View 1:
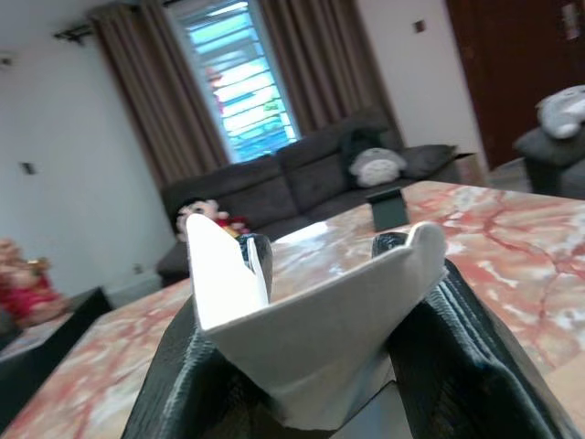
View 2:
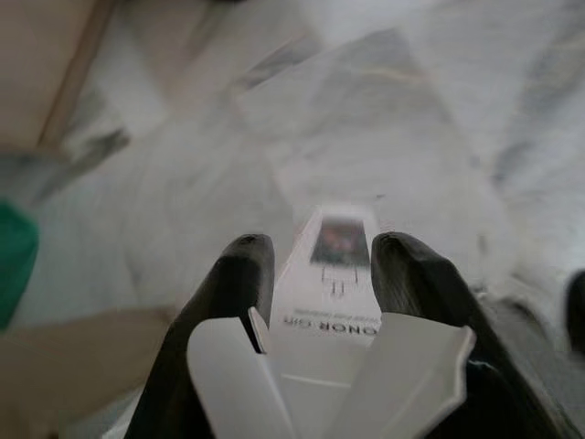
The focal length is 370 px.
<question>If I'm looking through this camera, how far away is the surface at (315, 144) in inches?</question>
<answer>about 25.8 in</answer>
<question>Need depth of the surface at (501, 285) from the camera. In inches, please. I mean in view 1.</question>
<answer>about 16.1 in</answer>
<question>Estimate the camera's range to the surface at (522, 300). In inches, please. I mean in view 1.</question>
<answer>about 14.7 in</answer>
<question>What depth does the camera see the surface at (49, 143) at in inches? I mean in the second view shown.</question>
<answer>about 32.5 in</answer>
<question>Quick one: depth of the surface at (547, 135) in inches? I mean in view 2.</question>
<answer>about 22.3 in</answer>
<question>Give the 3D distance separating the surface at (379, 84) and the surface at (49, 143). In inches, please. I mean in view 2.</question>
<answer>about 28.4 in</answer>
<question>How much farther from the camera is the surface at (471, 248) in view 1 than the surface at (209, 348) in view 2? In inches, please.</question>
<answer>17.5 in</answer>
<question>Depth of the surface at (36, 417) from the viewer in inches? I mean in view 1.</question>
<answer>about 20.5 in</answer>
